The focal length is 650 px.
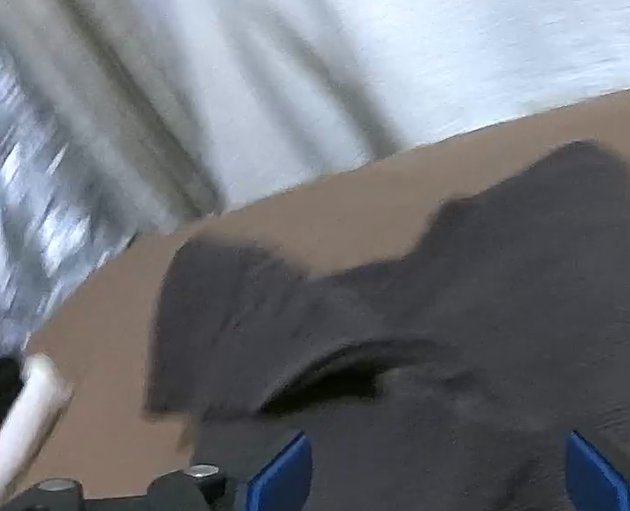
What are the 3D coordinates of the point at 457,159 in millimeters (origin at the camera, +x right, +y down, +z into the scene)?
(134, -93, 609)

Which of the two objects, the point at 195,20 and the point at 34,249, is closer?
the point at 195,20

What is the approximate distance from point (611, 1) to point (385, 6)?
292 millimetres

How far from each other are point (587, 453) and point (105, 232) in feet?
4.852

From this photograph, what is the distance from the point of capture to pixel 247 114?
1.103 m

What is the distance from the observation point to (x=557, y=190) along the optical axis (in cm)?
38.2

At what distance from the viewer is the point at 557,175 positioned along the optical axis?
1.291ft

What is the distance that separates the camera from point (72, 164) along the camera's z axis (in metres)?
1.430

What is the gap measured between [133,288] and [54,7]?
886 mm

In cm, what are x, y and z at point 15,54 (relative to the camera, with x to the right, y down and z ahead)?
(-69.4, -45.8, 133.4)

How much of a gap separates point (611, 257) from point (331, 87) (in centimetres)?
72.2

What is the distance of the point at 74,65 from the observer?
1.403m

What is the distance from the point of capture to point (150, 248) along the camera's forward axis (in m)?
0.965

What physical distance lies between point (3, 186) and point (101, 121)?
0.886 ft

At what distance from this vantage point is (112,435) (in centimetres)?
56.4

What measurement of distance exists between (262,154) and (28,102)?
2.082 feet

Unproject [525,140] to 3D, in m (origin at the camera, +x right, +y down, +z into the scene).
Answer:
(0.188, -0.107, 0.566)

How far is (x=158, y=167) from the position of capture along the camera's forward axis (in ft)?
4.990

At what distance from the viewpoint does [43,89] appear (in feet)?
4.494
